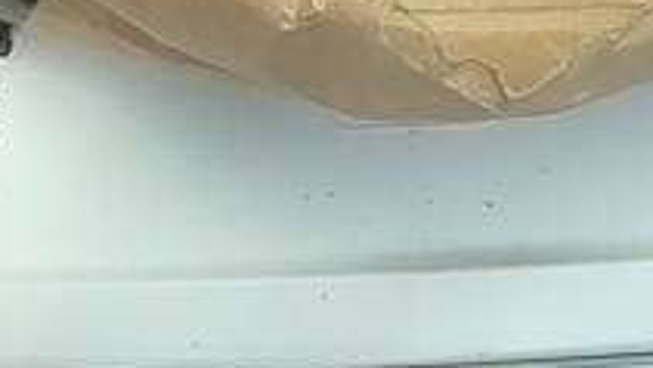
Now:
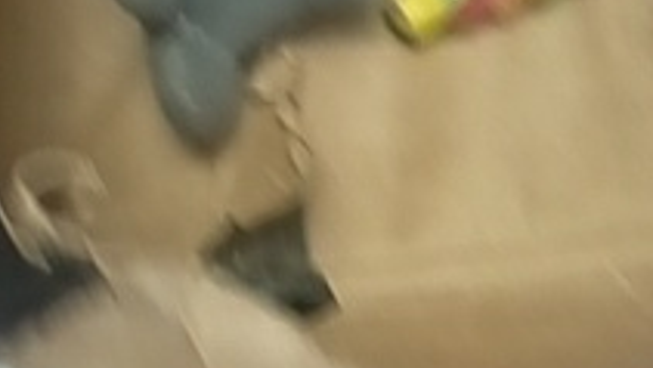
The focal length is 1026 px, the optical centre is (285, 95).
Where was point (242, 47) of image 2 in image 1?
out of view
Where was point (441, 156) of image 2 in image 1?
out of view
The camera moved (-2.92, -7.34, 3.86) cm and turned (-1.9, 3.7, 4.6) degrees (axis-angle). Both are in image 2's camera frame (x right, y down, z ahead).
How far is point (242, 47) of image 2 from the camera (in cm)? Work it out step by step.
Same point in image 1: out of view, so can't triangulate
Depth by eye ≈ 22.0 cm
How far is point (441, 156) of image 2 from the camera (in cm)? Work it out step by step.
Same point in image 1: out of view, so can't triangulate
Depth by eye ≈ 25.1 cm
